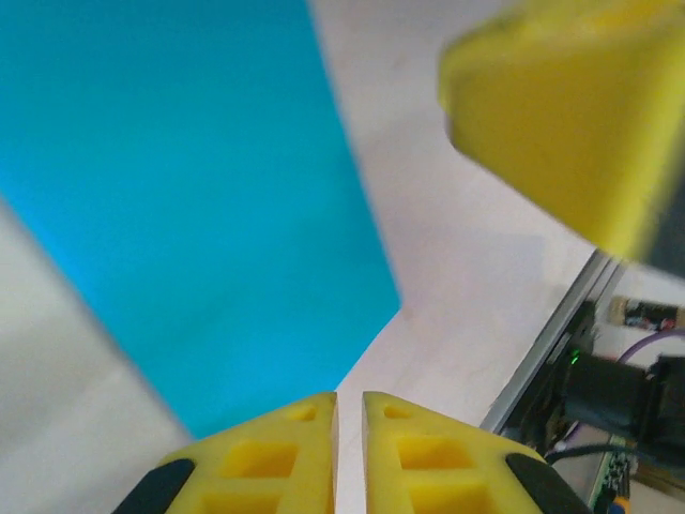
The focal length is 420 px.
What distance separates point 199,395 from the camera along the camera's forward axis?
12.2 cm

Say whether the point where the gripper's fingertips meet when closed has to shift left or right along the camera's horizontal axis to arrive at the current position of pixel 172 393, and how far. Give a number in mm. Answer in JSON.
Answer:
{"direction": "left", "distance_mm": 49}

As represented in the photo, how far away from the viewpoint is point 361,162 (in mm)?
158

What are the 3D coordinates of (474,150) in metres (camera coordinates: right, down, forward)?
(0.025, -0.020, 0.079)

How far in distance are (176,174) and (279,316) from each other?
56 mm

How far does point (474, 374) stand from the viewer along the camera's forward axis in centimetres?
26.0

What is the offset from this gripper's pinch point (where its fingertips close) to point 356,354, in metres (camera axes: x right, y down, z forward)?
(0.004, 0.006, 0.079)

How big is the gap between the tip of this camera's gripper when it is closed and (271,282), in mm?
56

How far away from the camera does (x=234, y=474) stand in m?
0.063

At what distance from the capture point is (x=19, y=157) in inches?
3.33

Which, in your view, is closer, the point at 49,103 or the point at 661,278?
the point at 49,103

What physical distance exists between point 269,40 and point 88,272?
0.081 m

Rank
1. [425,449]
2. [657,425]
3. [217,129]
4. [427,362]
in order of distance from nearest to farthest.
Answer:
1. [425,449]
2. [217,129]
3. [427,362]
4. [657,425]

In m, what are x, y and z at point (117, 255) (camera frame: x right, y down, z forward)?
(-0.054, 0.000, 0.101)

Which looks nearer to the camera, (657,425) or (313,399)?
(313,399)

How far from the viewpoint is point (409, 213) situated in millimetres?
186

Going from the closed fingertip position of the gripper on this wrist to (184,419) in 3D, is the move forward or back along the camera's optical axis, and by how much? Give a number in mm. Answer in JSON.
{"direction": "forward", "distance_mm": 27}

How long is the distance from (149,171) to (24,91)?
0.028 m

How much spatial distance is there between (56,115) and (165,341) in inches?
2.34

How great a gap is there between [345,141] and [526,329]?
0.776 feet

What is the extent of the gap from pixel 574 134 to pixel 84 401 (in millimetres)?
117

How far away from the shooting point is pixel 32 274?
8.9 centimetres

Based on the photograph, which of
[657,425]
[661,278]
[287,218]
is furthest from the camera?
[661,278]

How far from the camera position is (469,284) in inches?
9.37

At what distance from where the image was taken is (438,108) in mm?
191

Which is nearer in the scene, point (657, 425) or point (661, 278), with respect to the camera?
point (657, 425)

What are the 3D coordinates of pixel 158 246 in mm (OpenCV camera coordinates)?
(-47, -2, 108)
